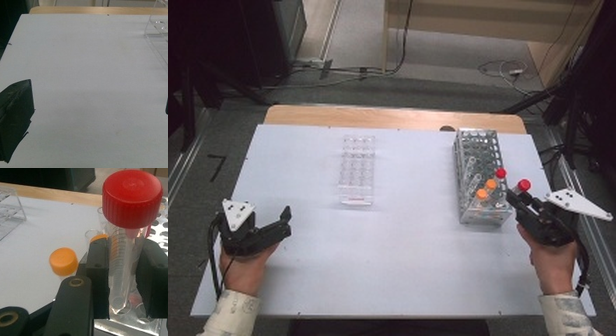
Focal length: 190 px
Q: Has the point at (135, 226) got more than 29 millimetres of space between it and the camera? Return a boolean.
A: True
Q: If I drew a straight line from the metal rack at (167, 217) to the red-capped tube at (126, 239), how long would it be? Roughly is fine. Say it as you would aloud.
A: Two hundred twenty-two millimetres
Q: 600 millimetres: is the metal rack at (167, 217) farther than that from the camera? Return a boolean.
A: False
